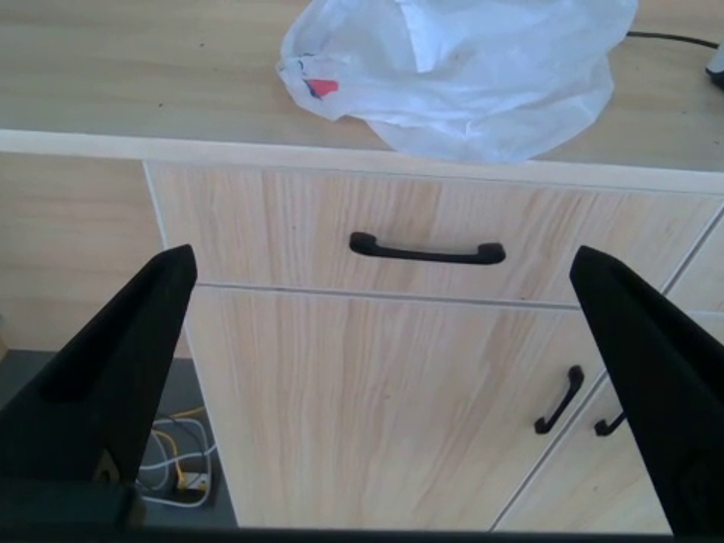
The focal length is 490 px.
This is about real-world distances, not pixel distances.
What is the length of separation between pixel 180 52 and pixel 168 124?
0.140m

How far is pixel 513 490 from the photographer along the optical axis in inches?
28.36

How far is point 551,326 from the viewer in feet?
1.554

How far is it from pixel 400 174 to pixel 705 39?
487mm

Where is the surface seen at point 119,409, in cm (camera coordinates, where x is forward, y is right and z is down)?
(8.6, -4.3, 2.4)

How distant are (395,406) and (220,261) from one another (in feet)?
0.900

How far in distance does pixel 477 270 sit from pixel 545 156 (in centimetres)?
11.2

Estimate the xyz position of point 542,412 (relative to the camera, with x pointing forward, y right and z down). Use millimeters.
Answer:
(575, 209, 164)

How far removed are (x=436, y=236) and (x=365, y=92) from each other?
0.425 feet

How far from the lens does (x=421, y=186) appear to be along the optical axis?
1.214 feet

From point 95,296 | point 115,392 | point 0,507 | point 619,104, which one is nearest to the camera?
point 0,507

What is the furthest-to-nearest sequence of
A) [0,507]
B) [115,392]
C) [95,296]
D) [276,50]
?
1. [95,296]
2. [276,50]
3. [115,392]
4. [0,507]

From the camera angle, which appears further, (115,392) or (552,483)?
(552,483)

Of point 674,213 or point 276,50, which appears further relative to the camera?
point 276,50

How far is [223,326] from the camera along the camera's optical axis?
1.574 ft

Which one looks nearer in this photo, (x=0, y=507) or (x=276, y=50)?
(x=0, y=507)

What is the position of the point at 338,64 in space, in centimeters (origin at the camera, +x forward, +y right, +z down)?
(32.8, -1.5, -13.6)

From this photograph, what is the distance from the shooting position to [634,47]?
0.540 metres

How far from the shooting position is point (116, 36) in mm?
477

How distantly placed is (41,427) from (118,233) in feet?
3.301

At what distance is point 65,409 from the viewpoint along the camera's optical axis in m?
0.076

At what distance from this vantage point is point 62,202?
36.38 inches

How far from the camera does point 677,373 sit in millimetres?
88
